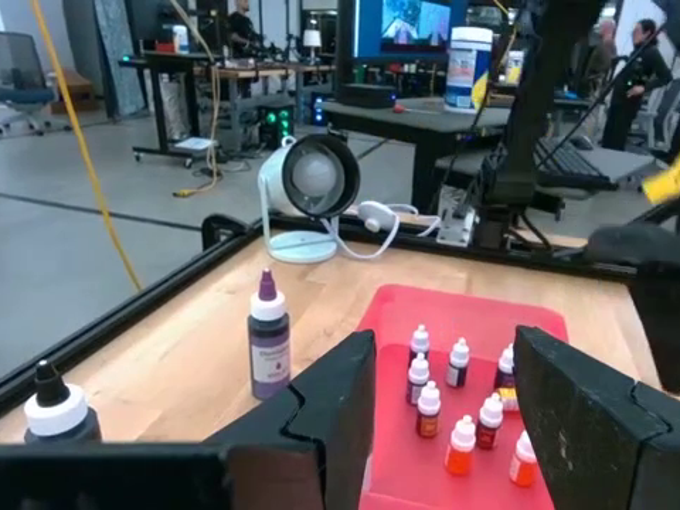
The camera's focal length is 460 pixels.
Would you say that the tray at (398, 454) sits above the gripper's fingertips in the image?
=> No.
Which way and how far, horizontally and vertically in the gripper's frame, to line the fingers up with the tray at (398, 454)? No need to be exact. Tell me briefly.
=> Go 0.01 meters to the left and 0.22 meters down.
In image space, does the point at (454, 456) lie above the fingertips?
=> No.
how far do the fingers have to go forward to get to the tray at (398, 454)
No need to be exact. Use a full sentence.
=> For the fingertips to be even with the tray at (398, 454), the arm must advance 0.19 meters.
